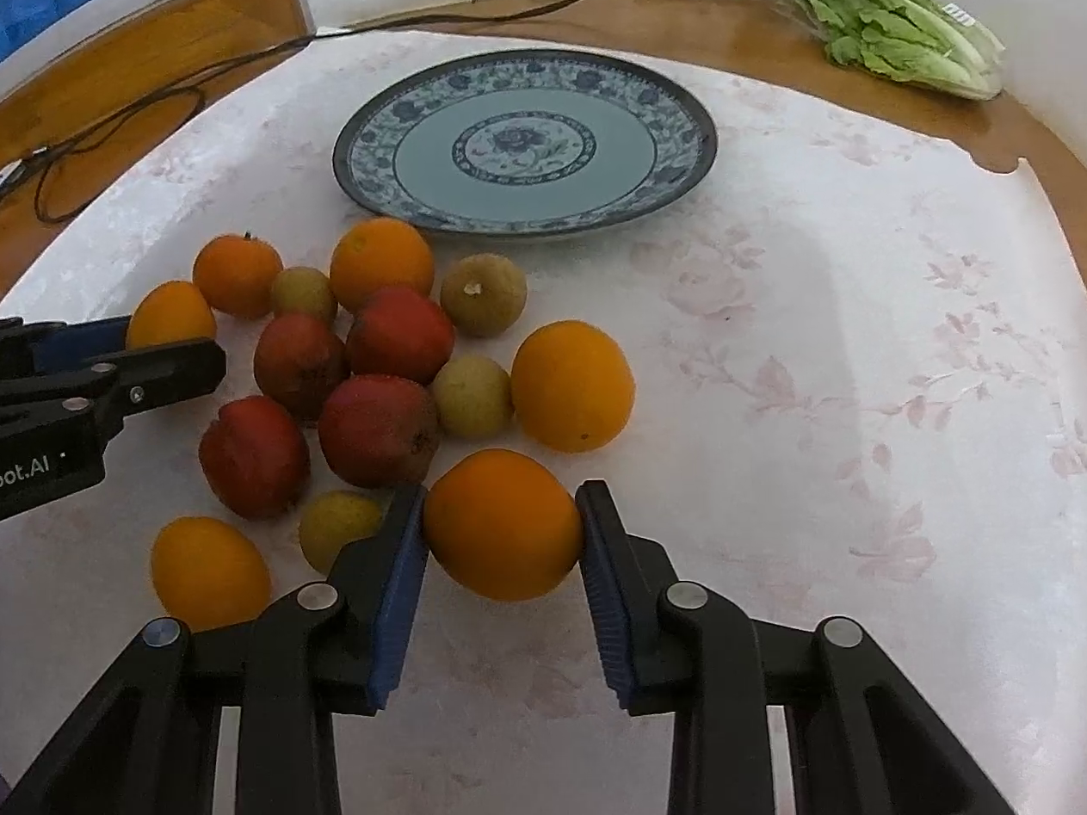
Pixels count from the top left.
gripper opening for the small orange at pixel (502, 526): 3.0 centimetres.
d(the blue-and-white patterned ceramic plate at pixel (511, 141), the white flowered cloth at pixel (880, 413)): 19.6 centimetres.
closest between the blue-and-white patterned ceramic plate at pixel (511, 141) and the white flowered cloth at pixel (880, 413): The white flowered cloth.
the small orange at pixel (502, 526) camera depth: 9.8 centimetres.
